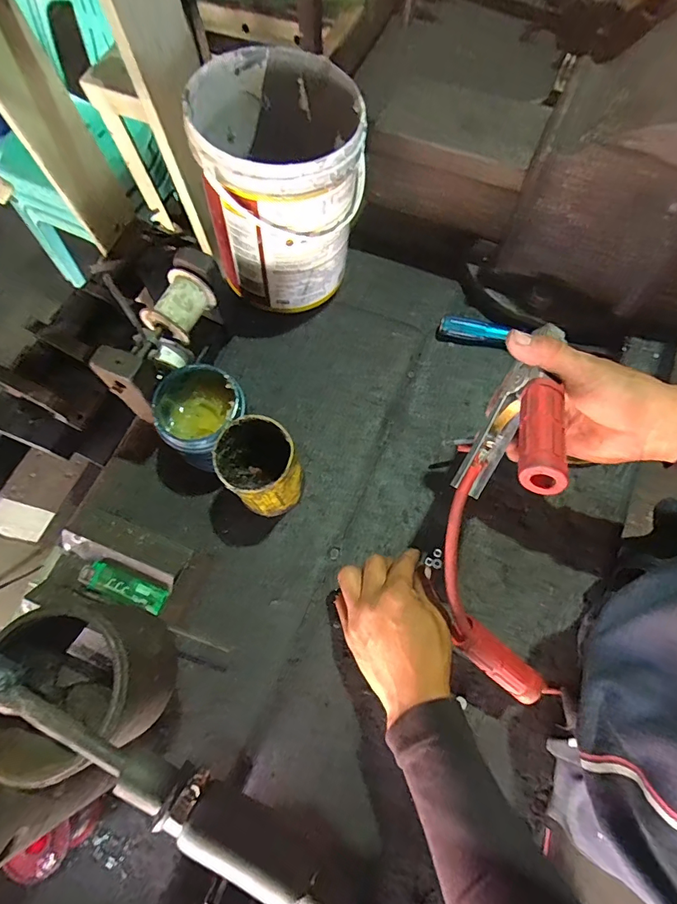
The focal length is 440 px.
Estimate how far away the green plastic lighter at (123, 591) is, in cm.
39.4
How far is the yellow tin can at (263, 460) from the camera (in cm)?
45.6
